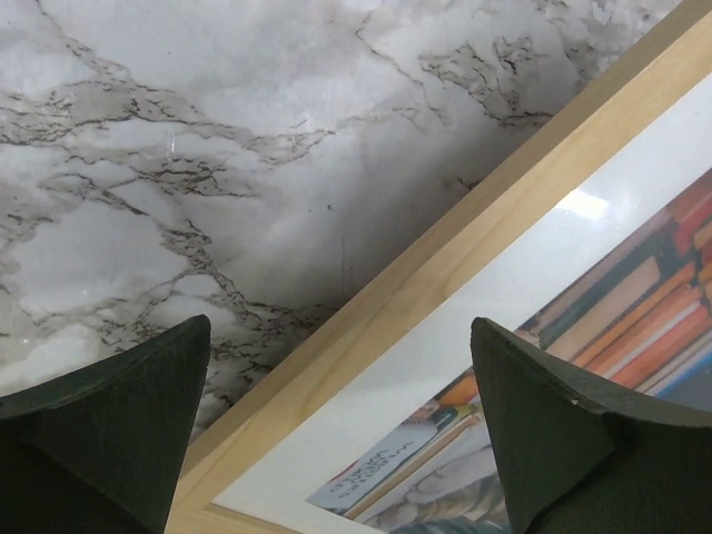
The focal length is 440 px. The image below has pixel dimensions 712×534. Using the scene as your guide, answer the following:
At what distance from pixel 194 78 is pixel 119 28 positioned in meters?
0.027

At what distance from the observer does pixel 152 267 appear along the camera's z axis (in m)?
0.174

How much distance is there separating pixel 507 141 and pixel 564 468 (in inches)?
7.25

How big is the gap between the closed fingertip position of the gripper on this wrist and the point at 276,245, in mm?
62

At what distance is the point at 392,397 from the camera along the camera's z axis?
0.203 meters

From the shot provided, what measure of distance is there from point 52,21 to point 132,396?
4.87 inches

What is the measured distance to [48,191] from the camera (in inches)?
5.94

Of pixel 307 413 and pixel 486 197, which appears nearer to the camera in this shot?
pixel 486 197

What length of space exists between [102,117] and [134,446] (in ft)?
0.374

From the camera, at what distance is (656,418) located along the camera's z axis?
0.064 metres

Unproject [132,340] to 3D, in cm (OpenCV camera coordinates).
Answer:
(-9.5, 2.9, 18.0)

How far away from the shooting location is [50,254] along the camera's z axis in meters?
0.157

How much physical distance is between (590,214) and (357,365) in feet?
0.374

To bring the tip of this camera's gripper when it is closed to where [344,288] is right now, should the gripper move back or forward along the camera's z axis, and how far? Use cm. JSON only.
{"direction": "forward", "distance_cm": 6.7}

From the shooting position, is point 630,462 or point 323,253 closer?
point 630,462

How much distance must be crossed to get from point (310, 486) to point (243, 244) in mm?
130

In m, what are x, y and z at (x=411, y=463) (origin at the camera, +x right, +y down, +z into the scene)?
(0.028, 0.105, 0.240)

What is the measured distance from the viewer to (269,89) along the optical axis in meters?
0.171

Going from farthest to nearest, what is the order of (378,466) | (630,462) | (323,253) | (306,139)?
(378,466) > (323,253) > (306,139) > (630,462)

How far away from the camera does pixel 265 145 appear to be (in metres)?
0.177

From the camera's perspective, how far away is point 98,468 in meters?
0.085

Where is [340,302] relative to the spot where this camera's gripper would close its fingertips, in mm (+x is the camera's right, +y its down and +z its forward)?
(-3, -4, 68)

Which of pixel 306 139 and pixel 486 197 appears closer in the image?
pixel 486 197

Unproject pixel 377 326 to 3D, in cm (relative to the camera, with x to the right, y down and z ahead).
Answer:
(0.7, 2.1, 17.3)

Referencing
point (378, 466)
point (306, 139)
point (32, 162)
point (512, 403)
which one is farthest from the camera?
point (378, 466)

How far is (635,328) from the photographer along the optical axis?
230mm

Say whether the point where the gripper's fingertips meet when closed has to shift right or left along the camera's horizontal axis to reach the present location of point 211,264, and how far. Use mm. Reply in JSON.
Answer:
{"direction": "left", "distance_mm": 56}
